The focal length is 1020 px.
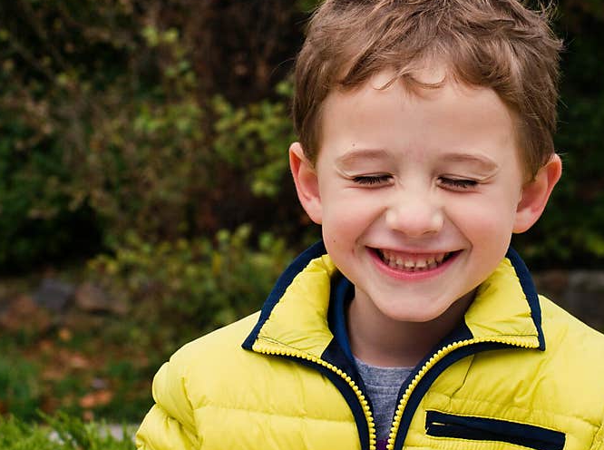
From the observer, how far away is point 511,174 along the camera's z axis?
205cm

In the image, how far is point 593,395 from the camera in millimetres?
2071

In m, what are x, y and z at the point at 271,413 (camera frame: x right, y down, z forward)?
(-0.06, 0.40, 2.16)

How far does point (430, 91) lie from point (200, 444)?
899 millimetres

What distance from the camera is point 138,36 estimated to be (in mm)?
7015

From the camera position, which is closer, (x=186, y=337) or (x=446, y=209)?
(x=446, y=209)

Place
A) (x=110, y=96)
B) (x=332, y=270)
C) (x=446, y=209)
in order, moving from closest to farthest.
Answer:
(x=446, y=209)
(x=332, y=270)
(x=110, y=96)

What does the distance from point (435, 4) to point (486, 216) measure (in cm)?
44

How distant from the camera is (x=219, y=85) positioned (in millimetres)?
6175

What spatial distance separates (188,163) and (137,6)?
4.53 ft

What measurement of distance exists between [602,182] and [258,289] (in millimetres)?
3411

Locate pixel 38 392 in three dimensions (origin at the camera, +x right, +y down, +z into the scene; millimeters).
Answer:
(-1543, 981, 6005)

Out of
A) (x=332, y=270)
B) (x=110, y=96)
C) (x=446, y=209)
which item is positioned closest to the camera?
(x=446, y=209)

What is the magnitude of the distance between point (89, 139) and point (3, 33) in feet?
3.12

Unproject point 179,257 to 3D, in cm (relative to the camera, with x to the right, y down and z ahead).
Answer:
(-70, 18, 584)

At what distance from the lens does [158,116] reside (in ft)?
20.0

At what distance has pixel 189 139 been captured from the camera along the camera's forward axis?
6096 mm

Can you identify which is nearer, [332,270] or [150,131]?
[332,270]

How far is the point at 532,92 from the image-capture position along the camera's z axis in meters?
2.07

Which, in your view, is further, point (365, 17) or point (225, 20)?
point (225, 20)

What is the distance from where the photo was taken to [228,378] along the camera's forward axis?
2.21 meters

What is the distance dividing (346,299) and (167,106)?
3.92 metres

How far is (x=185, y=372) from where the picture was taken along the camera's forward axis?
2.25 m
